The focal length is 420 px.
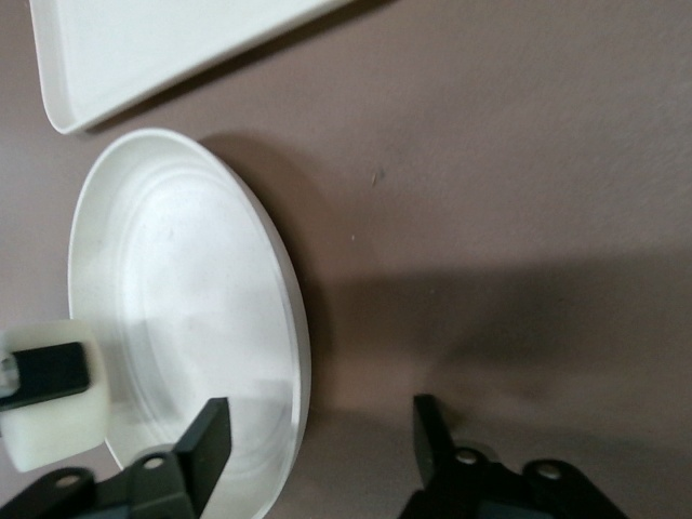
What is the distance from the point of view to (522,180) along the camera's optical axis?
0.128 metres

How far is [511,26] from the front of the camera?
12.5cm

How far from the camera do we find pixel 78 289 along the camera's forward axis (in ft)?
0.867

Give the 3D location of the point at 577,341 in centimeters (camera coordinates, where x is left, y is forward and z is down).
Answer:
(-6.8, 12.3, 2.4)

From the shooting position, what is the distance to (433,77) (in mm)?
141

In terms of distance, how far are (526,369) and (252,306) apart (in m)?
0.123

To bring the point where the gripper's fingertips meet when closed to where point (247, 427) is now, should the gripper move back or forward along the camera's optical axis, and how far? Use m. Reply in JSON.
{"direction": "forward", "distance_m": 0.048}

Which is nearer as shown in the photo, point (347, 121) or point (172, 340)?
point (347, 121)

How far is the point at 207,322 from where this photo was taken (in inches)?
8.77

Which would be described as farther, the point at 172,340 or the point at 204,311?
the point at 172,340

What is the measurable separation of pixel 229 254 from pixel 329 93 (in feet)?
0.294

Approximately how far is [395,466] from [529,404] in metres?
0.063

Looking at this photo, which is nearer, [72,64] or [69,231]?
[72,64]

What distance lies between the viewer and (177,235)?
229mm

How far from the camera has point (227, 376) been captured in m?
0.217

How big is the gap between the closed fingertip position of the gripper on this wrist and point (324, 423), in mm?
26

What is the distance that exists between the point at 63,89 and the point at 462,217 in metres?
0.303

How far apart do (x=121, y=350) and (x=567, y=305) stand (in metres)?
0.261

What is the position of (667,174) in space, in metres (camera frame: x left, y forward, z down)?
(-0.082, 0.107, -0.022)

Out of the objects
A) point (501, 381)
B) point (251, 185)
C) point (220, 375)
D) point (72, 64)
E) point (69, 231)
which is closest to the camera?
point (501, 381)

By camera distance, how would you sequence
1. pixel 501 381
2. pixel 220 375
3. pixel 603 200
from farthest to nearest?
pixel 220 375 → pixel 501 381 → pixel 603 200

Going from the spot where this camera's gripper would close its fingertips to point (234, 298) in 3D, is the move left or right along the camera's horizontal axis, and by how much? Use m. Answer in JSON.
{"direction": "left", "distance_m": 0.046}

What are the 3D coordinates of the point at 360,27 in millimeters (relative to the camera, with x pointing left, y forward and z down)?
(-4, 156, -88)

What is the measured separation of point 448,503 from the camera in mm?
87

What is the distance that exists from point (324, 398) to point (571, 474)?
106 mm

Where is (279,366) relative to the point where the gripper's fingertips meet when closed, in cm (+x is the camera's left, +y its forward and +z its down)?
(2.1, 2.8, -1.2)

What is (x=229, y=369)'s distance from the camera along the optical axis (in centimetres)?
21.5
